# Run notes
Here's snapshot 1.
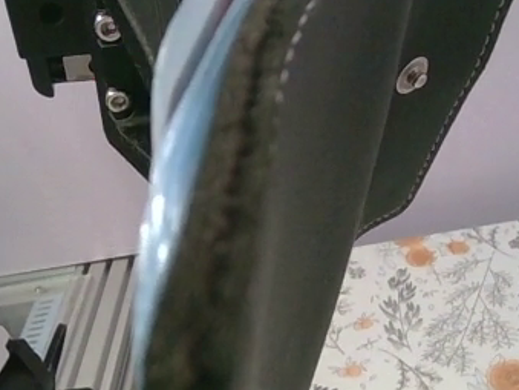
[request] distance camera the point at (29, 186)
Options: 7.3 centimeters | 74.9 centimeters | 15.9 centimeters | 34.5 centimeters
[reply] 74.9 centimeters
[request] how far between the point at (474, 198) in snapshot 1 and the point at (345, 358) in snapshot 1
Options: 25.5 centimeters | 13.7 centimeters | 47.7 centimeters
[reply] 25.5 centimeters
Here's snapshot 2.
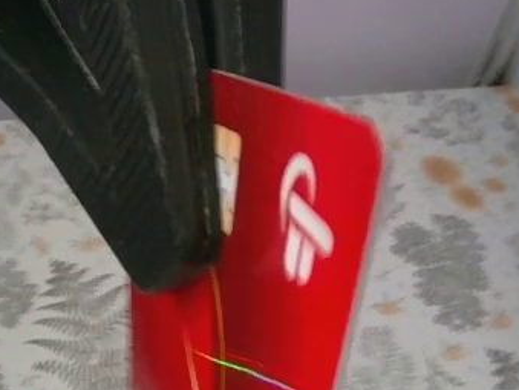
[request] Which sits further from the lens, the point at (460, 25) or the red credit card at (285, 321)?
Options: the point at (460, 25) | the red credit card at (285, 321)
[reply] the point at (460, 25)
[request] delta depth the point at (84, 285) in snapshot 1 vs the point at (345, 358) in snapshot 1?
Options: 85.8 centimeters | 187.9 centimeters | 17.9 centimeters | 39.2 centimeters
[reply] 17.9 centimeters
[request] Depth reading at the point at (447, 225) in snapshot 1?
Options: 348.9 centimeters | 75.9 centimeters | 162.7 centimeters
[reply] 75.9 centimeters
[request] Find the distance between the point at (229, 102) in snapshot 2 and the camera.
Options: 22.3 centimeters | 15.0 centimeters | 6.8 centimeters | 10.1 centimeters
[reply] 6.8 centimeters
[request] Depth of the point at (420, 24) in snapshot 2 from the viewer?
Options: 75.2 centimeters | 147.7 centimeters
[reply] 75.2 centimeters
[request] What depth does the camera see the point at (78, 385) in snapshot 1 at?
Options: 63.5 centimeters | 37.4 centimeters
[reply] 63.5 centimeters
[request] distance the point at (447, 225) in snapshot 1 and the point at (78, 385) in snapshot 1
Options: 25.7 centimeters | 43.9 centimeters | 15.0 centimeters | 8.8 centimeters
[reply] 43.9 centimeters
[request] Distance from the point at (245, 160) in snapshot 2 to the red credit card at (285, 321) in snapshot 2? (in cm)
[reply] 1.6 centimeters
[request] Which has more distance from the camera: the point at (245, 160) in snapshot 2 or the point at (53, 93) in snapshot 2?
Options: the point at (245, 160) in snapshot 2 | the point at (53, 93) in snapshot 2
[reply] the point at (53, 93) in snapshot 2
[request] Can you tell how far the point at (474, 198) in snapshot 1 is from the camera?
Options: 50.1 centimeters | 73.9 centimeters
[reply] 73.9 centimeters
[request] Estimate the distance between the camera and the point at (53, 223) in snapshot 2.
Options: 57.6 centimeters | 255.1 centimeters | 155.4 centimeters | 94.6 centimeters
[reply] 57.6 centimeters
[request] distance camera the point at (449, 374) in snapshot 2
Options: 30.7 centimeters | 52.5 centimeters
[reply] 52.5 centimeters
